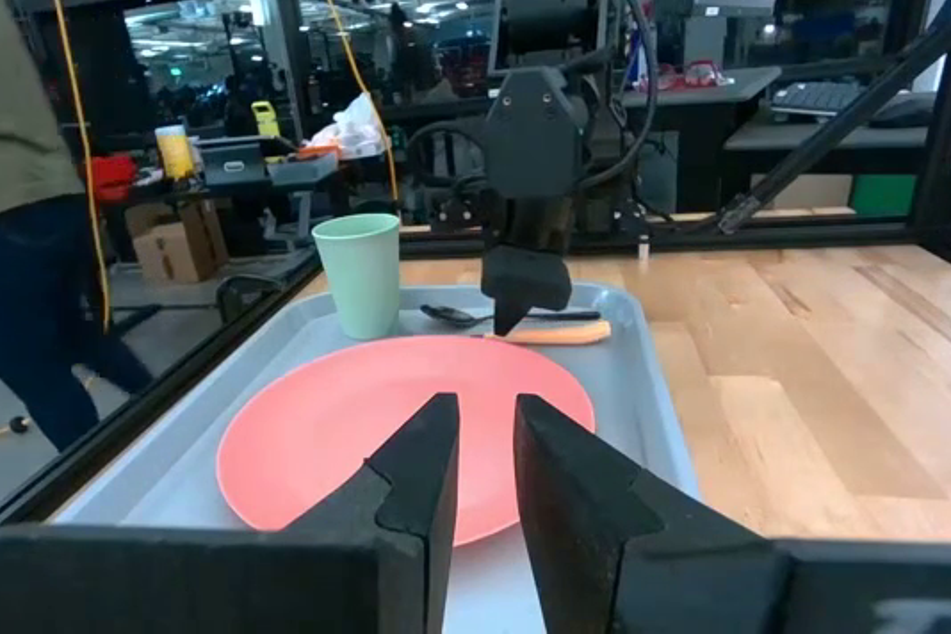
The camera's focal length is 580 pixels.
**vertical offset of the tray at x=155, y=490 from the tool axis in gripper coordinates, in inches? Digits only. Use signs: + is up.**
-7.0

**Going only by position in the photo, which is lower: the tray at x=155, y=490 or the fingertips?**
the tray at x=155, y=490

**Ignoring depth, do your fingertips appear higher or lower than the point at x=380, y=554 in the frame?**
higher

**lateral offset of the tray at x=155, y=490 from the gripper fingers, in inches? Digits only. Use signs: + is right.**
-7.5

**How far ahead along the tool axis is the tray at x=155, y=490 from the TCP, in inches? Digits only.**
8.5

